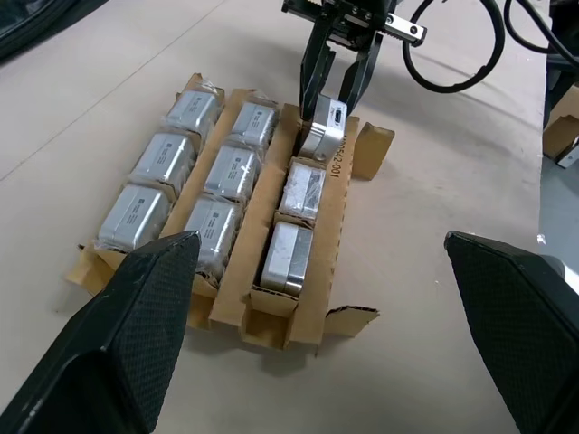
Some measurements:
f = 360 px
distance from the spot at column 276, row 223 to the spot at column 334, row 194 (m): 0.048
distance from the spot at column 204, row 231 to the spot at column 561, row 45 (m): 0.388
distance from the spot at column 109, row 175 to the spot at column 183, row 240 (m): 0.200
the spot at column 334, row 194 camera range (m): 0.230
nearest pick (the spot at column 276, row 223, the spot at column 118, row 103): spot at column 276, row 223
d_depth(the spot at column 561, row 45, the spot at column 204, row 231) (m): 0.153
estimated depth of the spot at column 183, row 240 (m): 0.091
